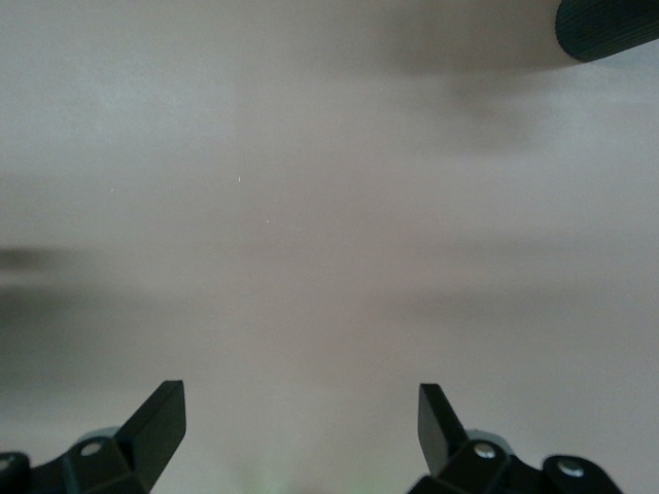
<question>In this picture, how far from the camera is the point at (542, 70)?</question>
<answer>50.2 centimeters</answer>
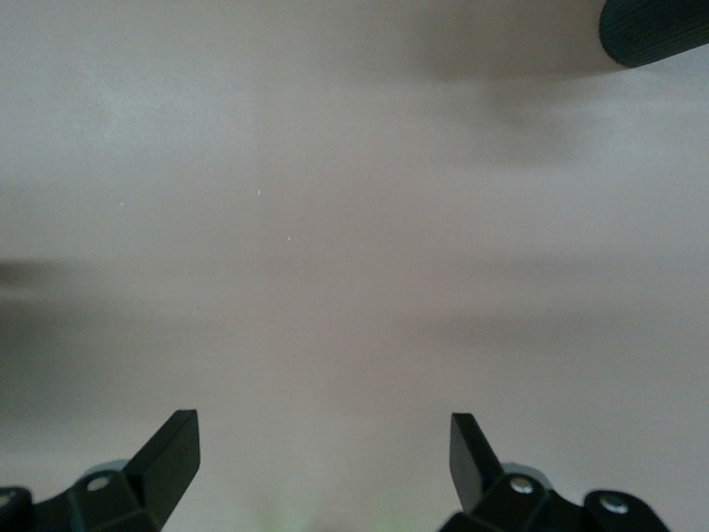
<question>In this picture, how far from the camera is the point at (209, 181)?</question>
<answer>52.8 centimeters</answer>
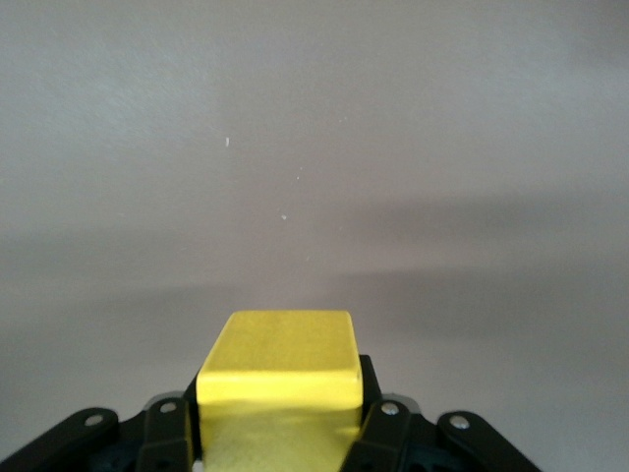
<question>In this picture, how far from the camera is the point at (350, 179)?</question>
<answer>27.3 centimeters</answer>
